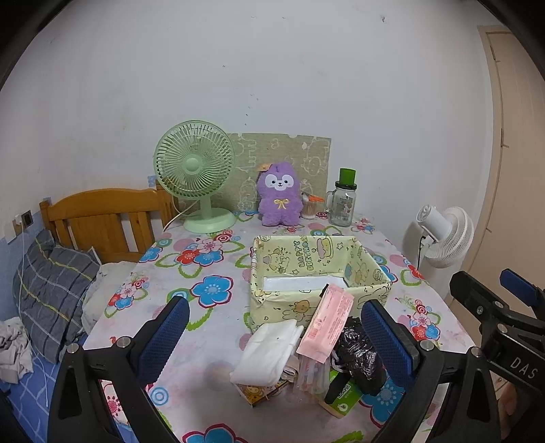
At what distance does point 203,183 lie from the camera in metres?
0.502

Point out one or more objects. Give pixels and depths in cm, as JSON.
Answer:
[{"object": "crumpled black bag", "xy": [357, 354], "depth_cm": 20.1}, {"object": "green lid", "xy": [347, 177], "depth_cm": 60.3}, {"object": "folded white cloth", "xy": [269, 351], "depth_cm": 19.5}, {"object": "white floor fan", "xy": [443, 235], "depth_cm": 65.3}, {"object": "green carton", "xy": [342, 399], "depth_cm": 17.8}, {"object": "green desk fan", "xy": [195, 170], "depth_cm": 47.2}]

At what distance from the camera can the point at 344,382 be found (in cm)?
19.9

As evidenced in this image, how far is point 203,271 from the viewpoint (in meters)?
0.433

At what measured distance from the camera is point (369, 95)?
1.927ft

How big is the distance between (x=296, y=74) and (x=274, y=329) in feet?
2.438

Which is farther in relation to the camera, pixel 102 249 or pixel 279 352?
pixel 102 249

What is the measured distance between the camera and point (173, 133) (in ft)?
1.397

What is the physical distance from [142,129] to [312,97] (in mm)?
625

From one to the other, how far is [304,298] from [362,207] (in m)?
0.666

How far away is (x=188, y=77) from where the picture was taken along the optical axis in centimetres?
52.2

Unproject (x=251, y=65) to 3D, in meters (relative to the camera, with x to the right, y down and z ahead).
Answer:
(-0.078, -0.581, 0.528)

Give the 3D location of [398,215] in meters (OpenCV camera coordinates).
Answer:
(0.552, -0.100, 0.820)

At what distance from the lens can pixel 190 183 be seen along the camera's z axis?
489 mm

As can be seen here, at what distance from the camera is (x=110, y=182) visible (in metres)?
0.651

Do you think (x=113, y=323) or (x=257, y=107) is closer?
(x=113, y=323)

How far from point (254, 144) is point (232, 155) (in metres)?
0.200

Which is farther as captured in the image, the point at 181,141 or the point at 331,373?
the point at 181,141
